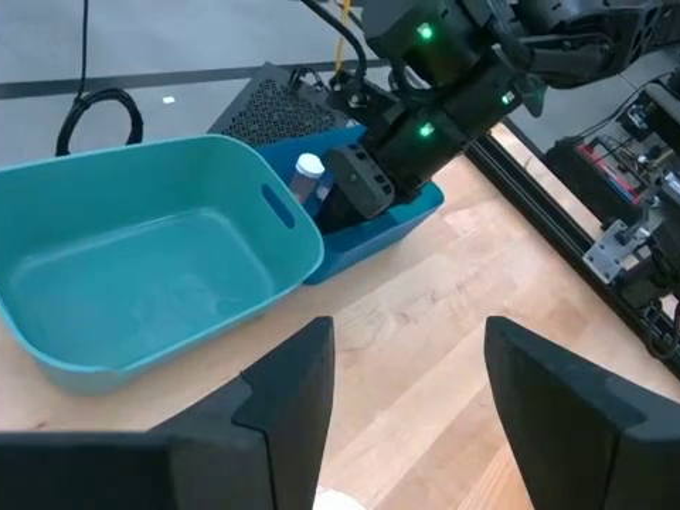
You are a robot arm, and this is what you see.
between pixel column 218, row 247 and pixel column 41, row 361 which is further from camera Pixel column 218, row 247.
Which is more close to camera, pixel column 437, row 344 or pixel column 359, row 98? Pixel column 359, row 98.
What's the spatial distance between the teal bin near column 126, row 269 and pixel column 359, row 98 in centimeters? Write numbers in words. Twenty-three centimetres.
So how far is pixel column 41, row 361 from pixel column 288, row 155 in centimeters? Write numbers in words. Twenty-seven centimetres.
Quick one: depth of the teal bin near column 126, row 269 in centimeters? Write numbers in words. Thirty-seven centimetres.
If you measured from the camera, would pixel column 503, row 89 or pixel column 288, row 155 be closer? Pixel column 503, row 89.
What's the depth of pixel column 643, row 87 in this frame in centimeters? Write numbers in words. Ninety-five centimetres.
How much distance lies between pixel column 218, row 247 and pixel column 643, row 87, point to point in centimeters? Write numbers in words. One hundred centimetres.
